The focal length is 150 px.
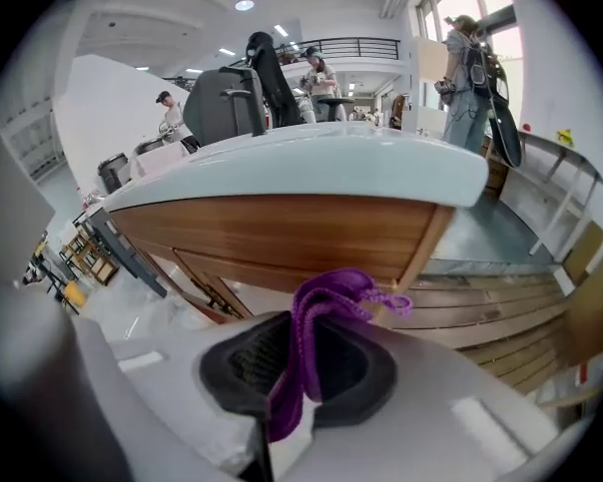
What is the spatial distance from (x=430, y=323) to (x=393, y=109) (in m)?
5.926

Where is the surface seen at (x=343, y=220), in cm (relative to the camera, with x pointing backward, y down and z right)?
(-9.6, -1.4, 2.8)

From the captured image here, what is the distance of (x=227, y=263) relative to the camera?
0.540ft

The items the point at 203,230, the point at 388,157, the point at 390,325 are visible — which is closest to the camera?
the point at 388,157

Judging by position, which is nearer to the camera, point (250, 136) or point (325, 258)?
point (325, 258)

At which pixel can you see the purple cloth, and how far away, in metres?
[321,303], 0.101 metres

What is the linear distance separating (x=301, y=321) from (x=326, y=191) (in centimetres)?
8.6

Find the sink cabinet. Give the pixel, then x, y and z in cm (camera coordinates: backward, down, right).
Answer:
[283,234], at (-11.6, -0.5, -1.4)

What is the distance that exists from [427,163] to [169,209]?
0.739 feet

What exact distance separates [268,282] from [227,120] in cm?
83.0

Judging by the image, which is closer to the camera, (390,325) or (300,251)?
(300,251)

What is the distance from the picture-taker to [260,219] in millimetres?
112

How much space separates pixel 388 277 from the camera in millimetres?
124

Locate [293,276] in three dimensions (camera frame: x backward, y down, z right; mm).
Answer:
(-144, 35, -8)

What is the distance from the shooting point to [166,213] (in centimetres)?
14.0

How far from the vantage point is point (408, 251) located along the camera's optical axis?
0.097 metres

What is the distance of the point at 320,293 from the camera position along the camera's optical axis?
10.4 centimetres

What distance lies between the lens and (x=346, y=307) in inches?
3.91

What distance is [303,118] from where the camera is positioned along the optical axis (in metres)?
0.794
